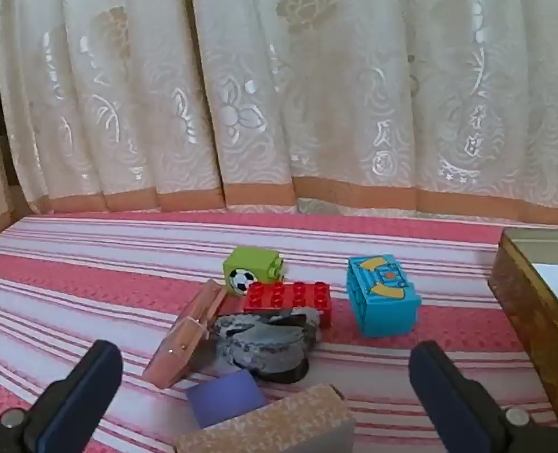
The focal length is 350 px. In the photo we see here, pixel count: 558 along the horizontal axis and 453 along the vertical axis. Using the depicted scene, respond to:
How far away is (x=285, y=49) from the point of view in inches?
15.06

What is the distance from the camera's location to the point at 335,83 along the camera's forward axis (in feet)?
1.208

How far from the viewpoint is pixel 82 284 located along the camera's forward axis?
305 millimetres

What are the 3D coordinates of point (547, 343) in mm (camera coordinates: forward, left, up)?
(170, -181, -74)

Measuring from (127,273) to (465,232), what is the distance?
0.381 meters

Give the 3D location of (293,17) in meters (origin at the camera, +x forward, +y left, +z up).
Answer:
(0.360, -0.020, 0.250)

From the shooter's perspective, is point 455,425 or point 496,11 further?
point 496,11

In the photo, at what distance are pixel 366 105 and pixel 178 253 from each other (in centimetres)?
26.2

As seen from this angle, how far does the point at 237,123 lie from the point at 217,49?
0.090 metres

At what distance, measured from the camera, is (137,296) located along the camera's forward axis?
0.939 feet

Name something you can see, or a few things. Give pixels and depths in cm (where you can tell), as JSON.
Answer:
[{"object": "green football block", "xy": [253, 270], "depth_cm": 27.0}, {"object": "blue block", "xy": [383, 303], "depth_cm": 22.0}, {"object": "red studded brick", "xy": [292, 301]}, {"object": "pink case", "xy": [187, 336], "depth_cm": 19.0}, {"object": "grey stone", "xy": [269, 345], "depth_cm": 18.8}, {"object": "purple block", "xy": [225, 399], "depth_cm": 16.7}]

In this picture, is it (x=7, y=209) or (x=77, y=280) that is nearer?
(x=77, y=280)

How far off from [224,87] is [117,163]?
200 mm

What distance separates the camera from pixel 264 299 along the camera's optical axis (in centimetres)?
25.0

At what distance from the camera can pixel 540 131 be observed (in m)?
0.344

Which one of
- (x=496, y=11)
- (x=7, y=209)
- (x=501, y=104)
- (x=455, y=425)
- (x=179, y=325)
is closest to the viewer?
(x=455, y=425)

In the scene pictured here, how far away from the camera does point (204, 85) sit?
0.384 meters

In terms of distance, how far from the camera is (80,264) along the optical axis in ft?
1.127
